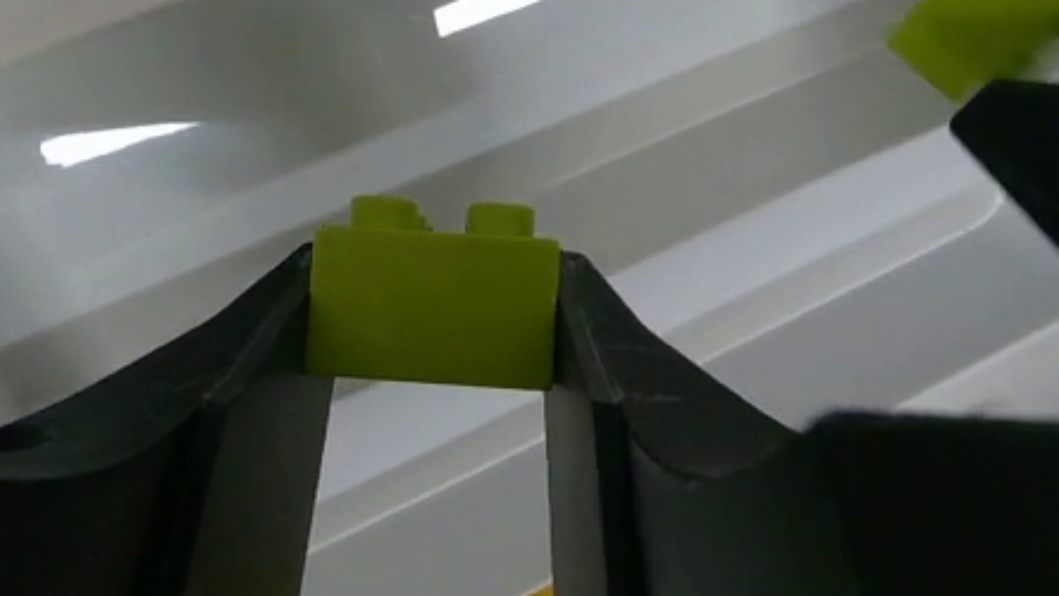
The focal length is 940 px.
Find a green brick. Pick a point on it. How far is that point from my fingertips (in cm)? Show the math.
Where the fingertips would meet: pixel (426, 268), depth ≈ 14.9 cm
Green brick: pixel (413, 303), depth ≈ 12.4 cm
Ahead = object depth - fingertip depth = 12.4 - 14.9 = -2.5 cm
Right of the fingertips ≈ -0.1 cm
Down from the fingertips ≈ 0.2 cm
Distance = √(ahead² + right² + down²) = √((-2.5)² + (-0.1)² + 0.2²) = 2.5 cm
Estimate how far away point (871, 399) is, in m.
0.24
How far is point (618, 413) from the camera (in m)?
0.08
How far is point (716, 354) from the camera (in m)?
0.26
